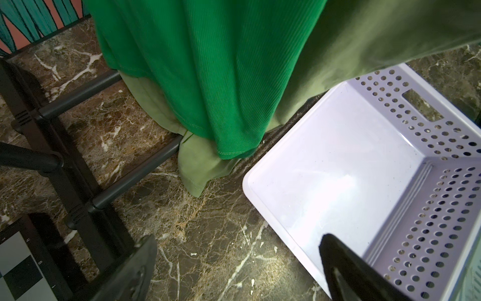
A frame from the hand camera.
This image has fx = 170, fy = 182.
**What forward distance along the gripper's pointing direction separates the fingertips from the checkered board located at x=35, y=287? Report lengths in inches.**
About 1.8 inches.

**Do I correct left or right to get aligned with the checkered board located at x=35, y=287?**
Left for the checkered board located at x=35, y=287.

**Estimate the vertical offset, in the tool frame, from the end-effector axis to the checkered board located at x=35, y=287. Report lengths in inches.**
It's 5.8 inches down.

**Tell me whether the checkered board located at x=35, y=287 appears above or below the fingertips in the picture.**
In the picture, the checkered board located at x=35, y=287 is below the fingertips.

